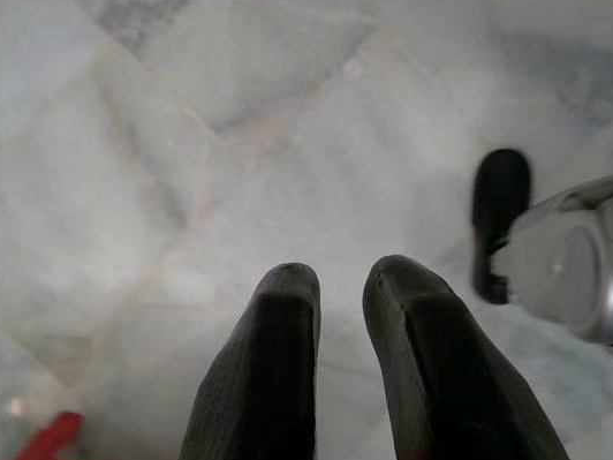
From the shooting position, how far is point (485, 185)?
1.968 feet

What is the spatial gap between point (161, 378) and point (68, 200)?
308mm

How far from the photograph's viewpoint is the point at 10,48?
2.219ft

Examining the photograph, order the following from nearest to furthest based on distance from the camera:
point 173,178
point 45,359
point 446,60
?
point 446,60
point 173,178
point 45,359

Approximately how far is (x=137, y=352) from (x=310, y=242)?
1.075 feet

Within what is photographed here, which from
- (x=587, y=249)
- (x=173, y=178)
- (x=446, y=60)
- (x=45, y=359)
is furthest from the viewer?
(x=45, y=359)

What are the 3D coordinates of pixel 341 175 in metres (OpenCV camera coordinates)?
(0.047, -0.073, 0.638)

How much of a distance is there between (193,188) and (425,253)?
33.9 centimetres

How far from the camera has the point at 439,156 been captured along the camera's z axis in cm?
61.7

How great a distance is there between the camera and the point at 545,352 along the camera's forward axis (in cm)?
62.9

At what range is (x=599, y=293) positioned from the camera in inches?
9.42

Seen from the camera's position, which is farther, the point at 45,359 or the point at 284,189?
the point at 45,359

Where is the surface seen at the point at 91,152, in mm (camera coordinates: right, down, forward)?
(-313, -112, 681)

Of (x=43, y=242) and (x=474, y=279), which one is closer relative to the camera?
(x=474, y=279)

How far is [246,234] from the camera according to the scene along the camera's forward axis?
66.7 cm

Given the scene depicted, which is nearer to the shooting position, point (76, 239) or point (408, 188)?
point (408, 188)

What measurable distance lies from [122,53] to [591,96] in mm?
621

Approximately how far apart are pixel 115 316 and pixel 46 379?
0.185 meters

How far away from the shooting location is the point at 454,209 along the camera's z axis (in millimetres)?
625

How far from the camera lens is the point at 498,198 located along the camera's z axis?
0.590 m

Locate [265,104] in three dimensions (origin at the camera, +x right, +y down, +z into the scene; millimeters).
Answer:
(-56, -169, 636)

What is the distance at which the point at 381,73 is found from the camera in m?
0.611

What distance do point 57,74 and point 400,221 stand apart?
0.531 m
